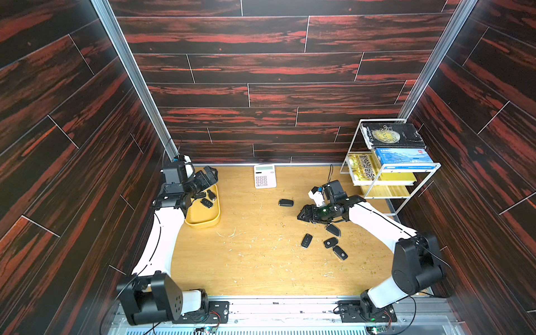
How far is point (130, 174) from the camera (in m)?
0.83
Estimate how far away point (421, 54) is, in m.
0.80
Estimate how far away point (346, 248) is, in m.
0.92
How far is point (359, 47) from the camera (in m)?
0.77
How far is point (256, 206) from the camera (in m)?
1.06
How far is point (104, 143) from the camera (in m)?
0.70
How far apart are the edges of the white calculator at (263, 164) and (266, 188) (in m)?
0.15
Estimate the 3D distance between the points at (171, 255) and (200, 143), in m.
0.78
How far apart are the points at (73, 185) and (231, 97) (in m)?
0.65
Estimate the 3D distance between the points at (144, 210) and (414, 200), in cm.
121.6
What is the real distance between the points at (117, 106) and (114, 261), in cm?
57.4
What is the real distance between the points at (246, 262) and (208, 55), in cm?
85.1
